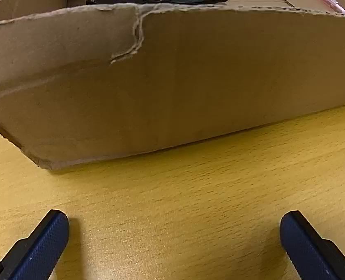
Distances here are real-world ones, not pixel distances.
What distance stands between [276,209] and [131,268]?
79mm

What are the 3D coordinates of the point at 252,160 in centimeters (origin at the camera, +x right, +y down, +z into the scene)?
(4.5, 1.2, 14.0)

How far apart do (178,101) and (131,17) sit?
4.6 centimetres

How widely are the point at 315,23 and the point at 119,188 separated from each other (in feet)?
0.398

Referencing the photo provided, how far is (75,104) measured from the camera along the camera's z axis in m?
0.087

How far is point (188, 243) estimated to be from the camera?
0.113 metres

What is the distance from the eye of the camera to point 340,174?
0.133 metres

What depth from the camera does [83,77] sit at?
0.076 metres

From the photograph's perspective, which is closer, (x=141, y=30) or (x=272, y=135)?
(x=141, y=30)

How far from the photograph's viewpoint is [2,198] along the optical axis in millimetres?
124

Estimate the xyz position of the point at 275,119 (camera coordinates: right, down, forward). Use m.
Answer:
(0.063, -0.013, 0.147)

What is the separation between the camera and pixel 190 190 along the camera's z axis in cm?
13.0

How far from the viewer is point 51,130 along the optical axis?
97 mm

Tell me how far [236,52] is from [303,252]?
0.265ft

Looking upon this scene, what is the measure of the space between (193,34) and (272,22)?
0.029 meters

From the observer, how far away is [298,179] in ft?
0.432

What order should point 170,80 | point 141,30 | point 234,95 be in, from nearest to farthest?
point 141,30 → point 170,80 → point 234,95

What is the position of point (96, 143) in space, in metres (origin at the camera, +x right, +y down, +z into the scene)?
(-0.036, 0.002, 0.115)

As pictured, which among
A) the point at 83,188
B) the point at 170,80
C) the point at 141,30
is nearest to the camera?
the point at 141,30

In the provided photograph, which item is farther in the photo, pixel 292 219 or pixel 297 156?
pixel 297 156

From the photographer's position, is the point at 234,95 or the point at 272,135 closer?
the point at 234,95

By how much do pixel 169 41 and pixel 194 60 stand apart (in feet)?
0.045

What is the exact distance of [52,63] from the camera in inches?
2.64
